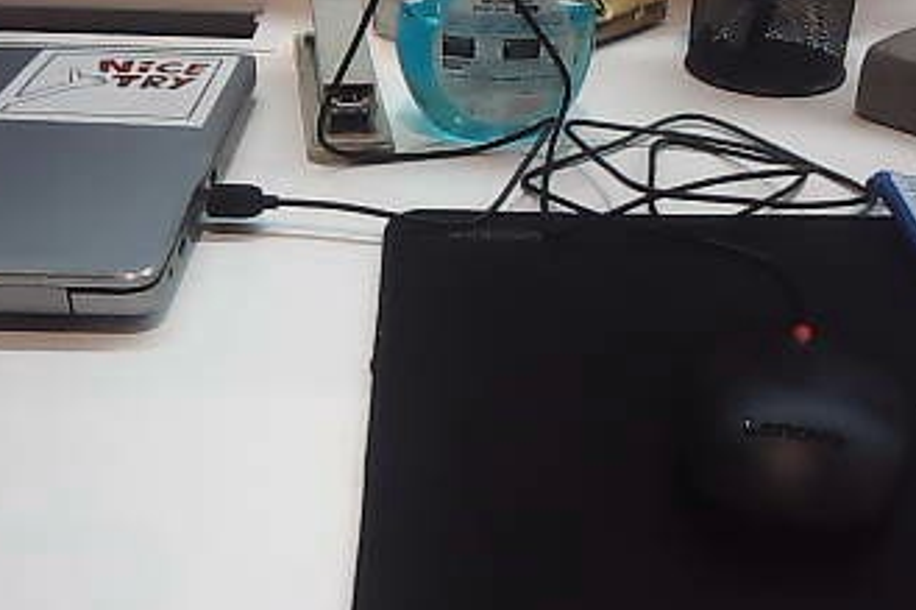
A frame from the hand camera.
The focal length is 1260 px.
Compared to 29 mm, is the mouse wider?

Yes.

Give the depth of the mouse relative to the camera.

That's 335 mm.

